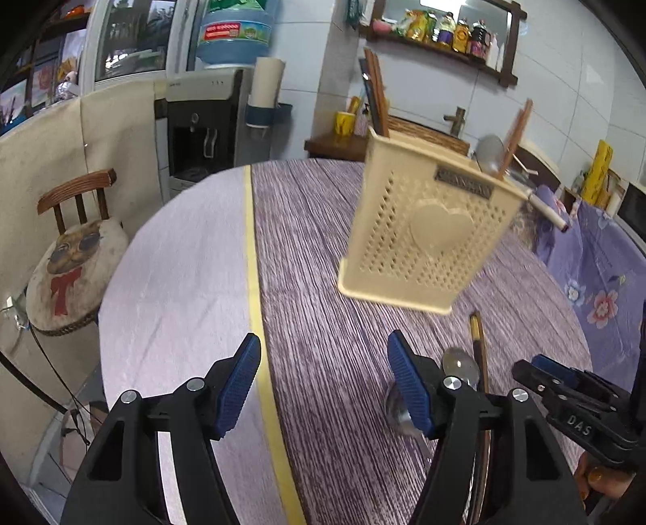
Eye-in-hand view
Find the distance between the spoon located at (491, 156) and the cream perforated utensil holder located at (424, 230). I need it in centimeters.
11.3

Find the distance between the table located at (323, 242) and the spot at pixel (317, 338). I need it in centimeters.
14.1

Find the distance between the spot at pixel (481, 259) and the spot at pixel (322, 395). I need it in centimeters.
18.3

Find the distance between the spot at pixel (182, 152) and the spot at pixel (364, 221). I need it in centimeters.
87.8

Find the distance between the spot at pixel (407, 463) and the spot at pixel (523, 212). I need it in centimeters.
91.7

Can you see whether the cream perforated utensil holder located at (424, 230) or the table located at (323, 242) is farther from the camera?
table

